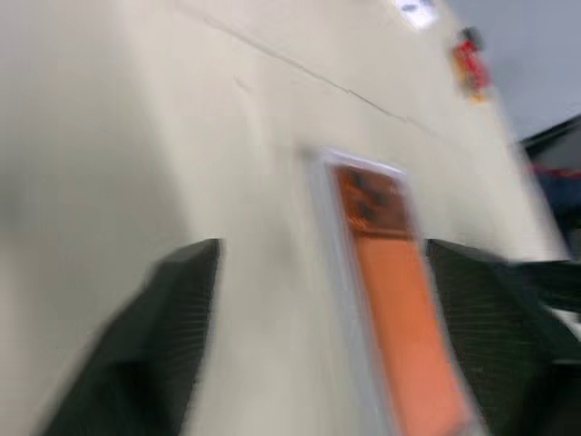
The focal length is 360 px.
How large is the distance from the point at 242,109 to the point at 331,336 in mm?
134

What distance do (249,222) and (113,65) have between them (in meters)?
0.092

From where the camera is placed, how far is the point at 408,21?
1.657 feet

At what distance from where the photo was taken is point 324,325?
0.608 ft

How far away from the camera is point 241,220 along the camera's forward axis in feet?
0.568

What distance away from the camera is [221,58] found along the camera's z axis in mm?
205

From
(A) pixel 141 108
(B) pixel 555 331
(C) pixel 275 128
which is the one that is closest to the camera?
(B) pixel 555 331

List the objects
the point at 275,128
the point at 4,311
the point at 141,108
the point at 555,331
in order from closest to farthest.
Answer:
1. the point at 555,331
2. the point at 4,311
3. the point at 141,108
4. the point at 275,128

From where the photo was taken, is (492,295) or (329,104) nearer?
(492,295)

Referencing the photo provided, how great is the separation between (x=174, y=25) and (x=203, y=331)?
0.562 feet

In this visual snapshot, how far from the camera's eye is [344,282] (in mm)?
206

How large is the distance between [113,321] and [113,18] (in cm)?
15.7

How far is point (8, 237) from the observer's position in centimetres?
10.8

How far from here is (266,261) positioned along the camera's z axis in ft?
0.571

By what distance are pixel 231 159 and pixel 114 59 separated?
0.221 feet

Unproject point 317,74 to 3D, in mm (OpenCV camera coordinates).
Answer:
(20, -110, 271)

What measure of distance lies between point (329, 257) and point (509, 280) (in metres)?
0.138

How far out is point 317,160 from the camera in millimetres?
230

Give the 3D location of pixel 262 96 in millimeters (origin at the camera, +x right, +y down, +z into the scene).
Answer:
(-17, -75, 219)

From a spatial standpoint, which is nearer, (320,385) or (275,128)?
(320,385)

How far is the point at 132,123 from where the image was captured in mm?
151

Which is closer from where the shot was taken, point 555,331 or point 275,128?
point 555,331

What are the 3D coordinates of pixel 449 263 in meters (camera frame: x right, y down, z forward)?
(0.040, 0.011, 0.090)
